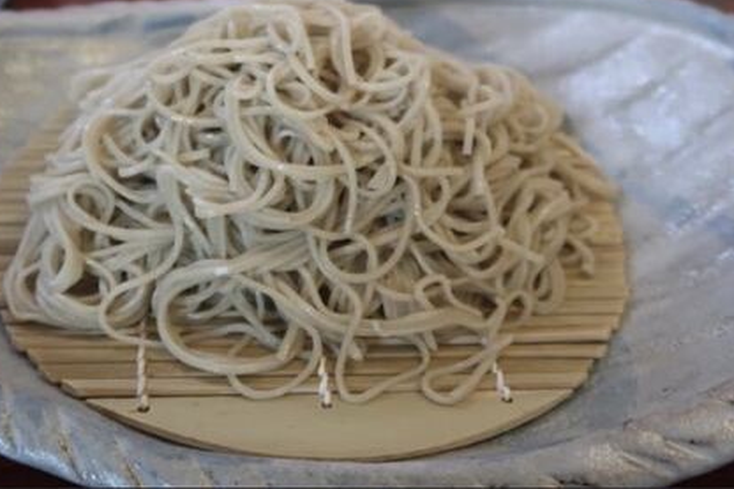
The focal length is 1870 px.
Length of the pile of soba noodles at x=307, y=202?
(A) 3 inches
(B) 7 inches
(B) 7 inches
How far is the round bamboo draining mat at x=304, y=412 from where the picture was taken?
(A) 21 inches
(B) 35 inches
(A) 21 inches
